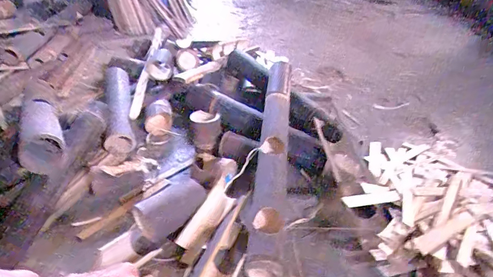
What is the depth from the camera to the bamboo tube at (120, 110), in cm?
102.1
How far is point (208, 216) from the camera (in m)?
0.679
